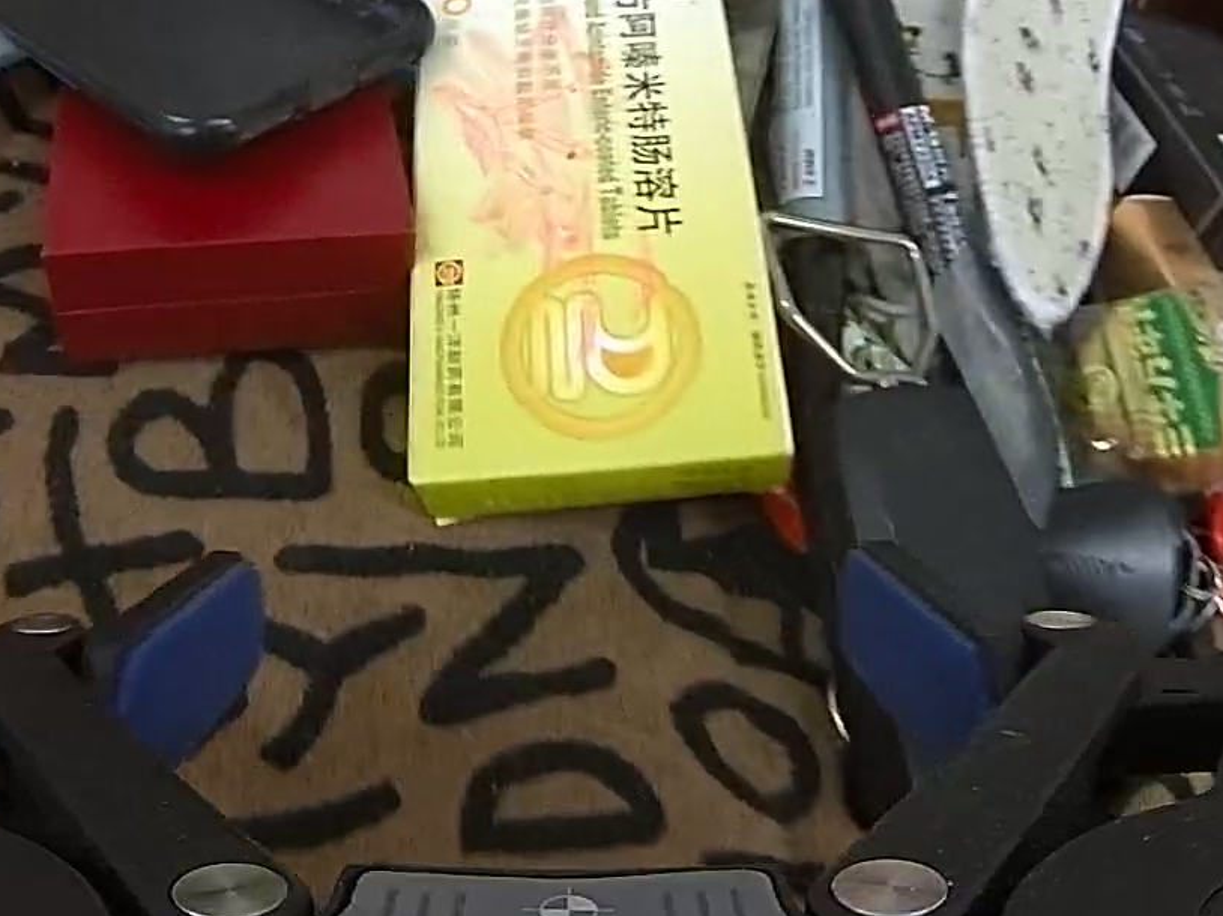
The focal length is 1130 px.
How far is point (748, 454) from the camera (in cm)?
19.0
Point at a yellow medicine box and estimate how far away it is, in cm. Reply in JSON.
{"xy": [591, 238], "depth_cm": 21.0}
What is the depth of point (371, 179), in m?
0.213
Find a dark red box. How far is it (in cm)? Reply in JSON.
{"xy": [229, 245], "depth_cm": 19.7}
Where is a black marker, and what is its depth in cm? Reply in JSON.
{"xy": [891, 87], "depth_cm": 25.0}
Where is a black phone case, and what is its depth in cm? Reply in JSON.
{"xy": [155, 6], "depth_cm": 22.2}
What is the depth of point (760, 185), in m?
0.257
